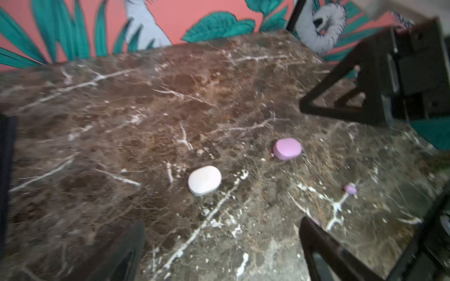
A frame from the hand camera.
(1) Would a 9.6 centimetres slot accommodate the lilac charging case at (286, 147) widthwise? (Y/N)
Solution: Y
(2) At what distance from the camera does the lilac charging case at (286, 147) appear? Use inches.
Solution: It's roughly 13 inches from the lens.
